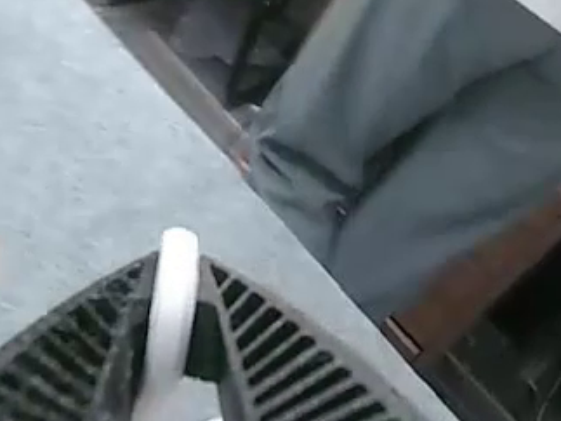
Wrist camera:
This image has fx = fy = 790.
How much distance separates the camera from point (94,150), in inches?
22.9 in
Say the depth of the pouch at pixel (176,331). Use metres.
0.121 m
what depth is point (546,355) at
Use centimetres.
175.7 cm
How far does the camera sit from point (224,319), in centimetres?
11.5 cm
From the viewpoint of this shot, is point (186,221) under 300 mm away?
no
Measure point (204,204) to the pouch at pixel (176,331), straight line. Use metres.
0.478 m
